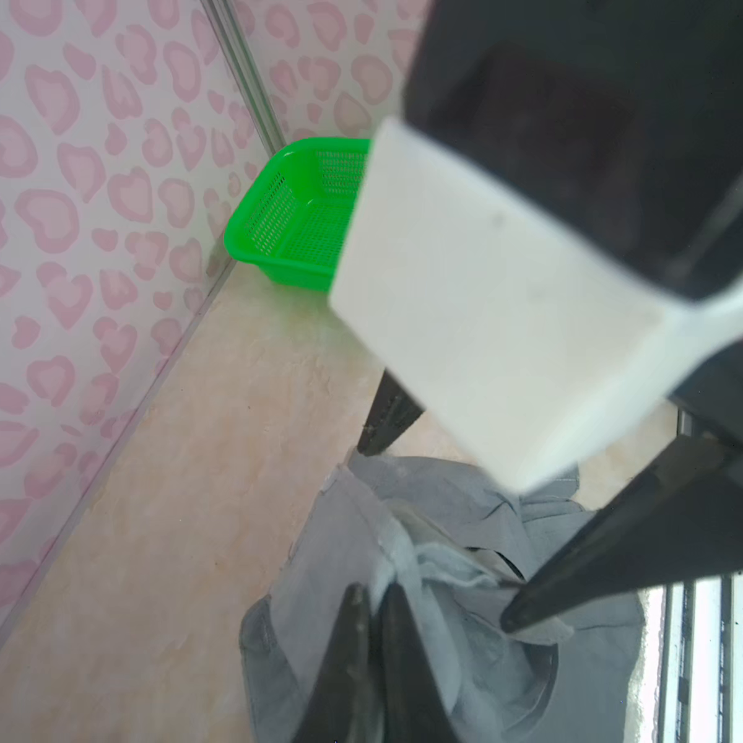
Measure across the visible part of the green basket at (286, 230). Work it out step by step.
Actual size ≈ 25.9 cm
Edges: (271, 280), (313, 137)
Size in the image = sqrt((313 - 271)^2 + (280 - 137)^2) = 149 px
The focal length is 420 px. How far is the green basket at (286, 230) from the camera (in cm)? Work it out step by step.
Depth = focal length * actual size / size in the image = 420 * 25.9 / 149 = 73.0 cm
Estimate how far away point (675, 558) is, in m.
0.091
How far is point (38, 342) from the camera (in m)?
0.532
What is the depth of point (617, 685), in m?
0.377
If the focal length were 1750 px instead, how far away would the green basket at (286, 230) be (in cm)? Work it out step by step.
Depth = focal length * actual size / size in the image = 1750 * 25.9 / 149 = 304.2 cm
